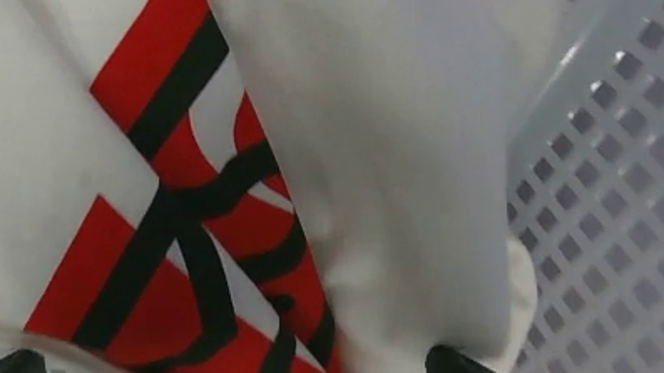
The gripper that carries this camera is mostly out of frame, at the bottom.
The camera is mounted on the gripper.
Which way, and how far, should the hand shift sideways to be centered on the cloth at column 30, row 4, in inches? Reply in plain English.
Probably 1.5 in left.
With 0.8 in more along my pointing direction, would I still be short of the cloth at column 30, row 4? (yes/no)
yes
